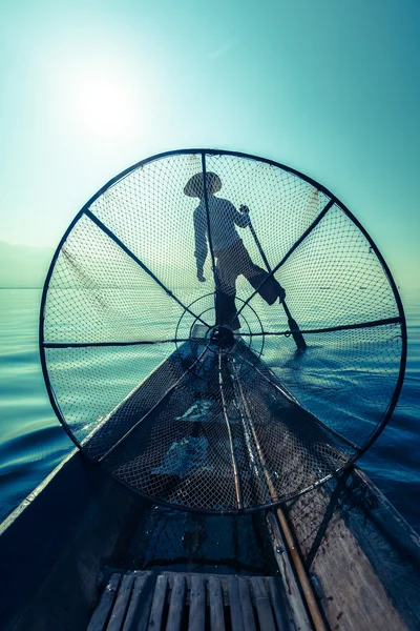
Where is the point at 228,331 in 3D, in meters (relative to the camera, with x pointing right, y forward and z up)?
(0.27, 3.77, -0.24)

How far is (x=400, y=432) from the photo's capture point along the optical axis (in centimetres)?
477

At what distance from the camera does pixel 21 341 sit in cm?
1338

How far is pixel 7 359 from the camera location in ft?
32.6

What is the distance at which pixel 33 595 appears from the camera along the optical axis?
1466mm

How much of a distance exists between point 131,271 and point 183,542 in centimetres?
286

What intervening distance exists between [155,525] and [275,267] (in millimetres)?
3091

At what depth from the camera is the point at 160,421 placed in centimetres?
357

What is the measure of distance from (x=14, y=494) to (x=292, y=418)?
396cm

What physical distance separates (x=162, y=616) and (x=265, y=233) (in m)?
3.62

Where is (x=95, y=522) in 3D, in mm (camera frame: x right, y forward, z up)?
(-897, 2035, -1609)

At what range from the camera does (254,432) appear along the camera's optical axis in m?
3.46

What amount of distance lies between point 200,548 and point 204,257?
327 centimetres

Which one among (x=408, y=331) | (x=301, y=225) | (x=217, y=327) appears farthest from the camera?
(x=408, y=331)

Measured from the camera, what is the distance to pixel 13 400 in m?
6.54

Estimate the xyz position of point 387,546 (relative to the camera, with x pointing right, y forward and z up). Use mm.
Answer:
(1065, 1562, -1379)

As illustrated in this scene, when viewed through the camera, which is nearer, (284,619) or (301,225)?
(284,619)

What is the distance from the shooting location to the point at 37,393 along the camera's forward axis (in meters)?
7.01

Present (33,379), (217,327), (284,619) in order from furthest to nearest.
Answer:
(33,379) > (217,327) > (284,619)

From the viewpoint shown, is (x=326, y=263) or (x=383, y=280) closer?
(x=383, y=280)

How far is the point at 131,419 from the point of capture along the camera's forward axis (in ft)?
10.6

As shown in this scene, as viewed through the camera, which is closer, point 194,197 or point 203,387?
point 194,197

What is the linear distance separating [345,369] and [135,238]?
731 centimetres
